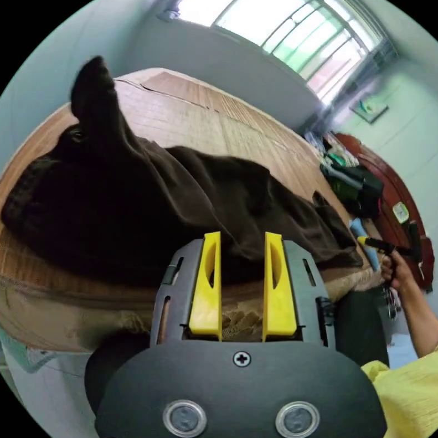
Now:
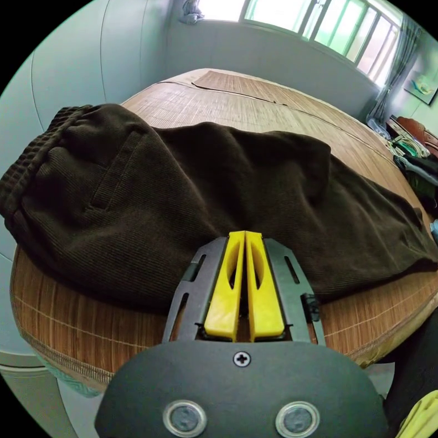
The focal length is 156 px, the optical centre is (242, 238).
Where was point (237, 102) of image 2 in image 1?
[175, 108]
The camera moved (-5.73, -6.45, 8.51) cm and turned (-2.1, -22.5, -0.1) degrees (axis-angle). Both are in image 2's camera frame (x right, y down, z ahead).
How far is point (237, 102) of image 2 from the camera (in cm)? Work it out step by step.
Same point in image 1: (175, 108)
Lens distortion: too large to triangulate
Depth by eye ≈ 44.5 cm
